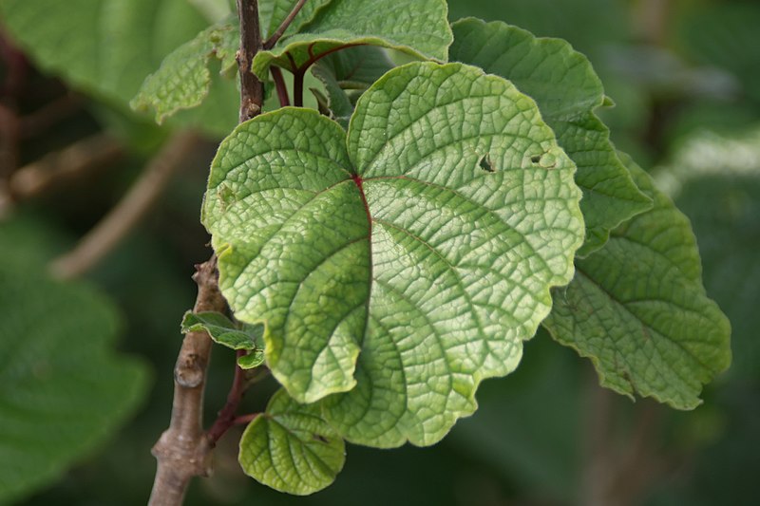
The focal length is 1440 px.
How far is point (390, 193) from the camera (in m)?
0.436
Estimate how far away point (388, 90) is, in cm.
43.7
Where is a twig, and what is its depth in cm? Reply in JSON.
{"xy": [188, 404], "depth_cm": 45.0}
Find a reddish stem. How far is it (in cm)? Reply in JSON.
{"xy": [230, 404], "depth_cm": 45.1}
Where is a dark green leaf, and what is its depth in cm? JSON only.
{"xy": [645, 309], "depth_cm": 48.5}
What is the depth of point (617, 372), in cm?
45.2
